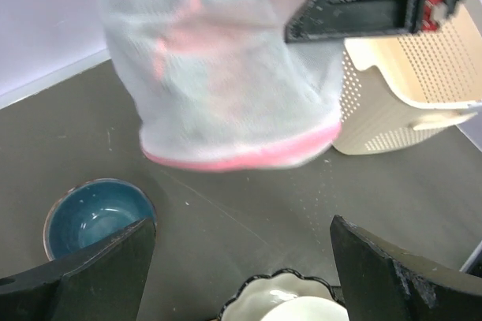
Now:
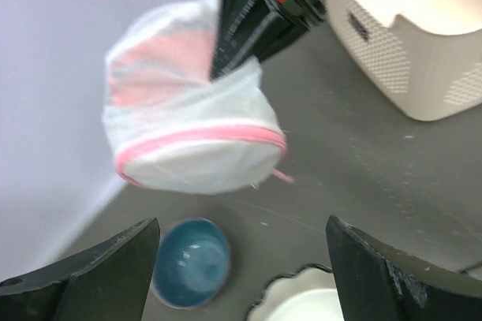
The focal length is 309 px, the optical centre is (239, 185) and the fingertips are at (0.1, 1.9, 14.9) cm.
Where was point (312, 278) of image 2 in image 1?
[285, 282]
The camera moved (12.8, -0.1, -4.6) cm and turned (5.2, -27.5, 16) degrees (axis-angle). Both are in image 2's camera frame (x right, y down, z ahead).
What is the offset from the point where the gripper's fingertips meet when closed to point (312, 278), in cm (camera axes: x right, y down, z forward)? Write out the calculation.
Match in image 1: (285, 282)
Lens distortion: small
Corrected for the turn = (285, 282) rotated by (-5.2, 27.5, -16) degrees = (508, 297)
Shift in x = 508 - 312 = 196 px
Pixels from centre = 508 - 239 = 269 px
Depth = (focal length * move right - pixels from centre * move ahead) / shift = (309 * 12.8 - 269 * (-4.6)) / 196 = (3955.2 - (-1237.4)) / 196 = 5192.6 / 196 = 26.5 cm
Right of the camera = (x - centre x) * depth / focal length = (312 - 239) * 26.5 / 309 = 6.3 cm
Down from the camera = (y - centre y) * depth / focal length = (278 - 185) * 26.5 / 309 = 8.0 cm
Offset = (right, down, depth) - fingertips = (6.3, 8.0, 26.5) - (0.1, 1.9, 14.9) = (6.2, 6.1, 11.6) cm
Between the fingers? no
